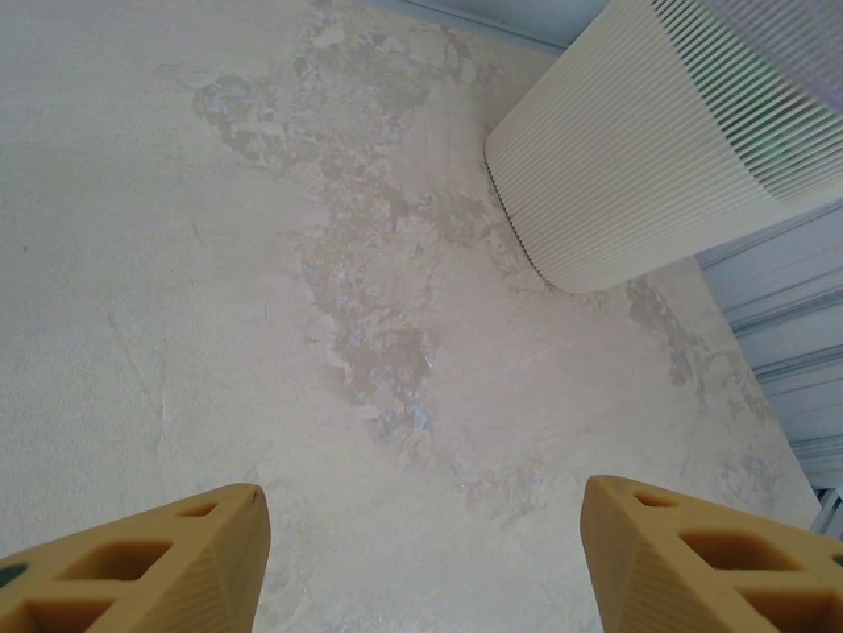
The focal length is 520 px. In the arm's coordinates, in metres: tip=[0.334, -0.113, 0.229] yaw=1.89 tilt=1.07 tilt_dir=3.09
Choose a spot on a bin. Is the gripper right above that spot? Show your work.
Bin: pixel (632, 158)
Spot straight below the gripper: (178, 557)
Offset right in the image ≈ 0.247 m
Offset up in the image ≈ 0.287 m
Image right, in the arm's axes = (cos(yaw), sin(yaw)) = (cos(1.89), sin(1.89)) = (-0.314, 0.949)
Image up, in the arm's axes = (-sin(yaw), cos(yaw)) = (-0.949, -0.314)
Move = offset right × image right + offset up × image up = 0.247 × (-0.314, 0.949) + 0.287 × (-0.949, -0.314) = (-0.350, 0.144) m
New position = tip + move = (0.334, -0.113) + (-0.350, 0.144) = (-0.016, 0.031) m
Length of the move = √((-0.350)² + 0.144²) = 0.378 m
Lined up (within 0.02 m)? 0.378 ≥ 0.02, so no
